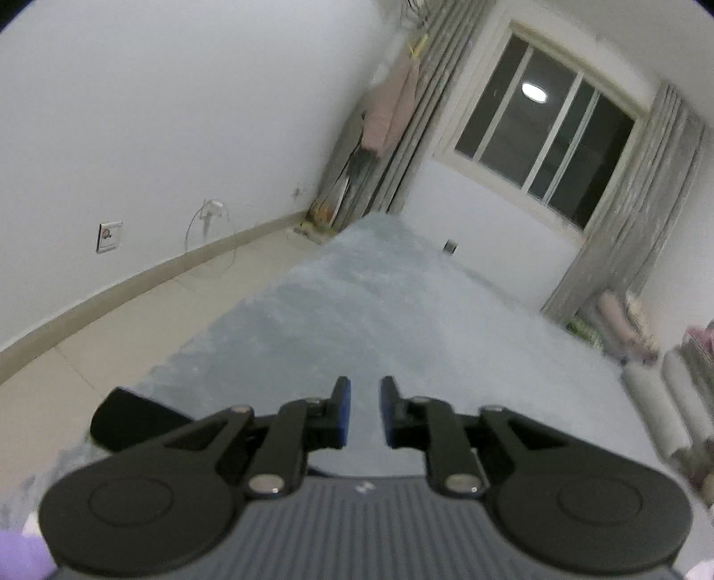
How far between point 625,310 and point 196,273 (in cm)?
257.9

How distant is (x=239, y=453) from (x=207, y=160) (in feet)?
4.104

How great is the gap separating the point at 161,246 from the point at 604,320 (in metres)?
2.609

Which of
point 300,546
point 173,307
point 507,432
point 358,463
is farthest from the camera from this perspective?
point 173,307

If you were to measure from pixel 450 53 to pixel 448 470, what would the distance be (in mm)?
2550

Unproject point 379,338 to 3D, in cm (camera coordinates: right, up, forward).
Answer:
(2.6, -6.1, 61.5)

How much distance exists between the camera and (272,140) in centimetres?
138.6

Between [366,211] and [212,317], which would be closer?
[212,317]

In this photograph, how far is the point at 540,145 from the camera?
2.128 m

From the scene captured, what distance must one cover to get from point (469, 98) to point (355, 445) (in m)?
2.513

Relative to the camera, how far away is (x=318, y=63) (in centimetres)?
130.8

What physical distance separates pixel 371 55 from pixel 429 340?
2.039 m

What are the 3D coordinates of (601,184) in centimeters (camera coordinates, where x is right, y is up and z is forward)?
(197.9, 101.5, 213.0)

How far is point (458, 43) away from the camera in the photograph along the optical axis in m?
1.728

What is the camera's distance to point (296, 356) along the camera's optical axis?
46.1cm

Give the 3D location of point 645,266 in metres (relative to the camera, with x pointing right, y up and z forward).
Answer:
(2.320, 0.324, 2.005)

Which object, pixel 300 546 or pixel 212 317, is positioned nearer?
pixel 300 546

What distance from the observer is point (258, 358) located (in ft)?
1.366

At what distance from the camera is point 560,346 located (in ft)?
3.702

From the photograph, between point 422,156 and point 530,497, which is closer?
point 530,497

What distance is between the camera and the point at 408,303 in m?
0.816

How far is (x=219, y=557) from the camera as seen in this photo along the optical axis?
0.036 meters

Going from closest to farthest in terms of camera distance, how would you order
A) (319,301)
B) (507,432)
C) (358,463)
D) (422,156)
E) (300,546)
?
(300,546)
(507,432)
(358,463)
(319,301)
(422,156)
